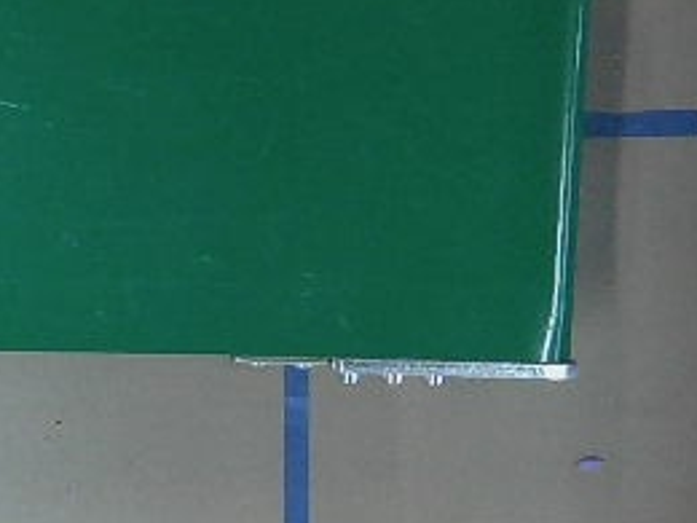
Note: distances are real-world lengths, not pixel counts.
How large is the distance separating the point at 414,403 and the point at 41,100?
19.1cm

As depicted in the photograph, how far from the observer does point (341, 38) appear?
40.8cm

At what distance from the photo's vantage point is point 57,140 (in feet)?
1.303

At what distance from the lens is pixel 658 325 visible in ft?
1.650

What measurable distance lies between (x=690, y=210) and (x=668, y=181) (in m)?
0.014

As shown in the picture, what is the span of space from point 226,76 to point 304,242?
0.060 meters

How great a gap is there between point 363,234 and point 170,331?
0.234 ft

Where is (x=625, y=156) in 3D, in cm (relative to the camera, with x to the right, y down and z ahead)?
(10.4, -4.0, 49.5)

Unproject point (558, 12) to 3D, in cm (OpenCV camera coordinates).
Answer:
(6.7, -8.1, 41.7)

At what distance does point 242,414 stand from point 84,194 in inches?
4.89

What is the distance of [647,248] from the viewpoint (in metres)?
0.499

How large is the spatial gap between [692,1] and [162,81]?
21.3cm

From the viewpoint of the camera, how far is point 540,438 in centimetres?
50.0

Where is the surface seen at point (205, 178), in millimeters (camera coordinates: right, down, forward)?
(-47, -27, 405)

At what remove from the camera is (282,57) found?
405mm

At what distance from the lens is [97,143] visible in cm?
39.9

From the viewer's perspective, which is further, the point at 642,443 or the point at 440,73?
the point at 642,443

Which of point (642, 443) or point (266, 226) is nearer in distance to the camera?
point (266, 226)

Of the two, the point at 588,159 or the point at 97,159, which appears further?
the point at 588,159

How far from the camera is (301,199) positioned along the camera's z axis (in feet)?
1.346

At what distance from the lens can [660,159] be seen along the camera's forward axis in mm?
497
